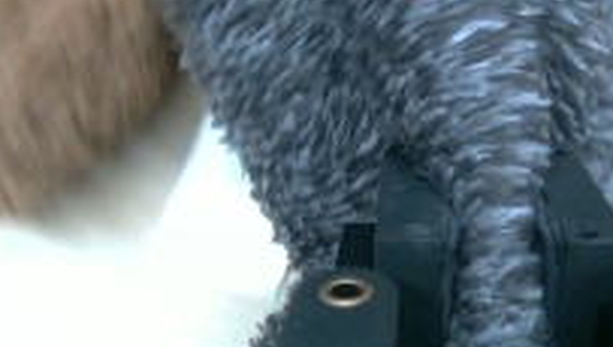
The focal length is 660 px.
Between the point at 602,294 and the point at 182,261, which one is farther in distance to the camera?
the point at 182,261

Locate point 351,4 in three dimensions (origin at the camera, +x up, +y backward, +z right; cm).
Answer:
(2.4, -9.4, 0.7)

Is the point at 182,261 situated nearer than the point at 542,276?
No

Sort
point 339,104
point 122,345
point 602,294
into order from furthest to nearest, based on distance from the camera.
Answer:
point 122,345
point 339,104
point 602,294

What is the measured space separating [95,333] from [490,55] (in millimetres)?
127

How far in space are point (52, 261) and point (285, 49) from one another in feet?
0.350

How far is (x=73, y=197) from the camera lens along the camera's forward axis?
0.186 meters

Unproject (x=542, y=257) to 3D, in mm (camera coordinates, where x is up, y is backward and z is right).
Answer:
(-11, -79, 29)

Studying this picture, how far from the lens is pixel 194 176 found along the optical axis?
18.4 cm

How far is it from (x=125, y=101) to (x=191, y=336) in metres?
0.063

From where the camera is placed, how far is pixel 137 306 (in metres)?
0.173

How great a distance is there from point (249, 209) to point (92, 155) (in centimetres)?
4.4

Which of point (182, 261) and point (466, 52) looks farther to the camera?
point (182, 261)

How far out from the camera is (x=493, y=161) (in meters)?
0.082

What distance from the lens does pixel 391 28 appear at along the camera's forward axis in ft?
0.292

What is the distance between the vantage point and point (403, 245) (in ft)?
0.250

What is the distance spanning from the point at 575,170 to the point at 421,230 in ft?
0.082

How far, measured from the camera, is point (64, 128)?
0.576 feet

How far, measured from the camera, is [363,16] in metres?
0.092

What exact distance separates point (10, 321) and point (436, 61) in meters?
0.135

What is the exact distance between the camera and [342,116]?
0.099 m

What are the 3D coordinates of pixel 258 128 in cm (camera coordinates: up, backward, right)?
(0.7, -10.9, -0.7)

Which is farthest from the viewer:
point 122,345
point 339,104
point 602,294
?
point 122,345
